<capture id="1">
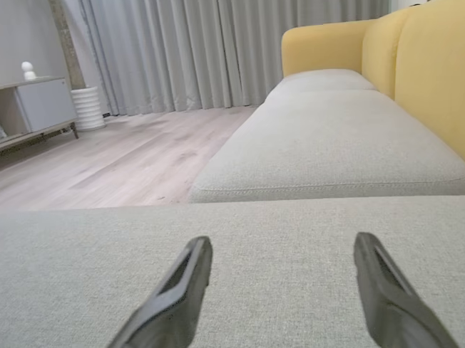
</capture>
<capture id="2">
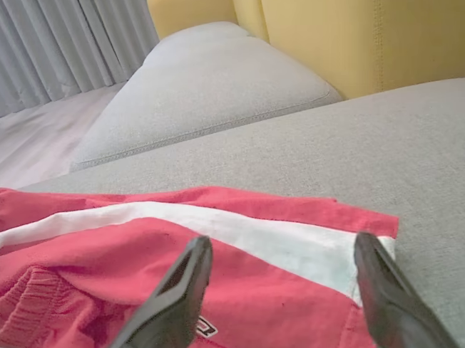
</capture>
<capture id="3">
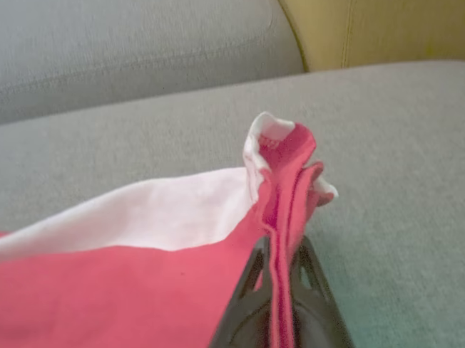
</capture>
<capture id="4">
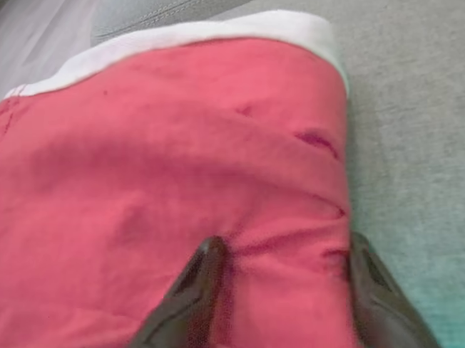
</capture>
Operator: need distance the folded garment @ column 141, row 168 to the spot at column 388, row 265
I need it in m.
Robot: 0.08 m
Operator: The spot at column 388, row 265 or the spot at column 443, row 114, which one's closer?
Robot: The spot at column 388, row 265
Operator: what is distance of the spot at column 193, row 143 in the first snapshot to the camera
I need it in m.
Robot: 2.51 m
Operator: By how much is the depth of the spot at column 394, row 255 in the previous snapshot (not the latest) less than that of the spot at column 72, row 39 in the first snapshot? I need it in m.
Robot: 3.49 m
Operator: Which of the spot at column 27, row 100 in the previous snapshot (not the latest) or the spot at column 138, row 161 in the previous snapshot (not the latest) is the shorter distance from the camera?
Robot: The spot at column 138, row 161 in the previous snapshot (not the latest)
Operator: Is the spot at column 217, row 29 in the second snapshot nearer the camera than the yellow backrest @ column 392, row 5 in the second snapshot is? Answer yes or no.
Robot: No
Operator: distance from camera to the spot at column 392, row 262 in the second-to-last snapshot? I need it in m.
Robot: 0.15 m
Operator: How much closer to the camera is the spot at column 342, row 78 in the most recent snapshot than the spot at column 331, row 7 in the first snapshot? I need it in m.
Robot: 3.31 m
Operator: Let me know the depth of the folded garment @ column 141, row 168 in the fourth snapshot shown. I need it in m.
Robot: 0.11 m
